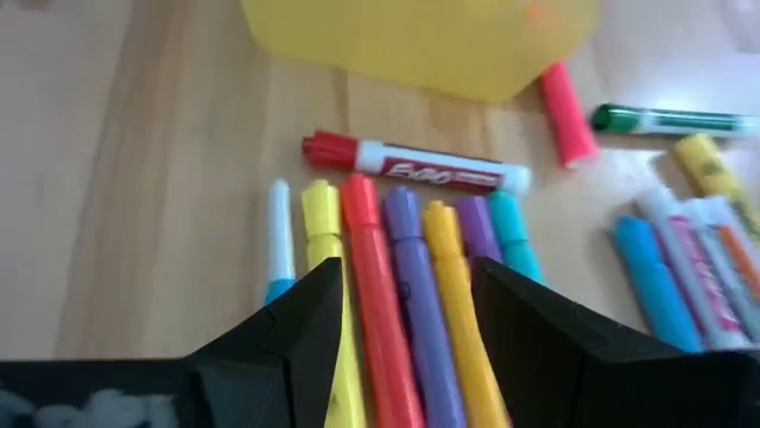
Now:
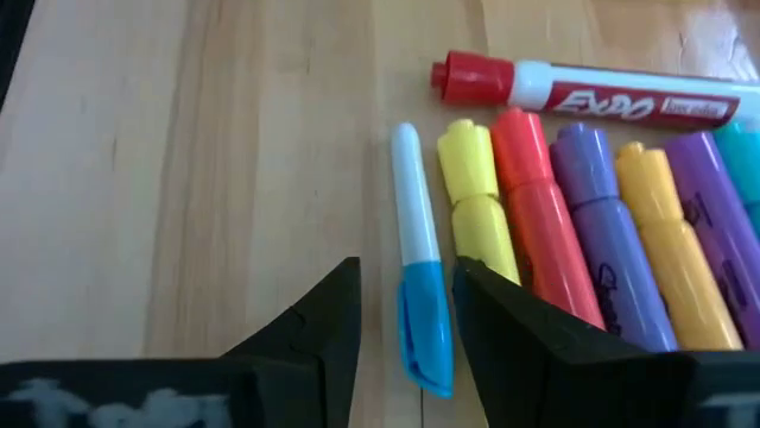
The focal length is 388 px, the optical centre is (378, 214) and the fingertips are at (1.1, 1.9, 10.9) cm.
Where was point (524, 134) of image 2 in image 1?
[361, 192]
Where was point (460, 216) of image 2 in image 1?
[312, 248]
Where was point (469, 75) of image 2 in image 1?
[328, 147]
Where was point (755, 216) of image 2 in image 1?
[507, 252]
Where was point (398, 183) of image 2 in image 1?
[270, 222]
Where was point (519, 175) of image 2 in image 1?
[355, 220]
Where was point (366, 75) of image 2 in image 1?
[256, 141]
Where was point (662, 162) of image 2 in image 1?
[452, 215]
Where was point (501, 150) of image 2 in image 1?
[345, 203]
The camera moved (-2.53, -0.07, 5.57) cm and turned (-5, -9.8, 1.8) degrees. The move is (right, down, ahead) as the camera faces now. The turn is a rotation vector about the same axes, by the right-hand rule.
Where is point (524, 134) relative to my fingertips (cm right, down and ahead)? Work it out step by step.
In image 1: (361, 192)
Lens distortion: small
Corrected for the turn = (361, 192) rotated by (5, 9.8, -1.8) degrees = (427, 157)
Parallax in x = 427 - 524 = -97 px
Pixels from centre = 427 - 378 = 49 px
Depth = (focal length * move right - pixels from centre * move ahead) / parallax = (388 * (-2.53) - 49 * 5.57) / (-97) = (-981.64 - 272.93) / (-97) = -1254.57 / (-97) = 12.9 cm
Right of the camera = (x - centre x) * depth / focal length = (524 - 378) * 12.9 / 388 = 4.9 cm
Down from the camera = (y - centre y) * depth / focal length = (134 - 214) * 12.9 / 388 = -2.7 cm
Offset = (right, down, depth) - fingertips = (4.9, -2.7, 12.9) - (1.1, 1.9, 10.9) = (3.8, -4.6, 2.0) cm
Would the fingertips close on that exact spot? no
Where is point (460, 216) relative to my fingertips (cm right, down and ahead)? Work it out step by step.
In image 1: (312, 248)
Lens distortion: small
Corrected for the turn = (312, 248) rotated by (5, 9.8, -1.8) degrees = (380, 215)
Parallax in x = 380 - 460 = -80 px
Pixels from centre = 380 - 378 = 2 px
Depth = (focal length * move right - pixels from centre * move ahead) / parallax = (388 * (-2.53) - 2 * 5.57) / (-80) = (-981.64 - 11.14) / (-80) = -992.78 / (-80) = 12.4 cm
Right of the camera = (x - centre x) * depth / focal length = (460 - 378) * 12.4 / 388 = 2.6 cm
Down from the camera = (y - centre y) * depth / focal length = (216 - 214) * 12.4 / 388 = 0.1 cm
Offset = (right, down, depth) - fingertips = (2.6, 0.1, 12.4) - (1.1, 1.9, 10.9) = (1.5, -1.8, 1.5) cm
Would the fingertips close on that exact spot? no
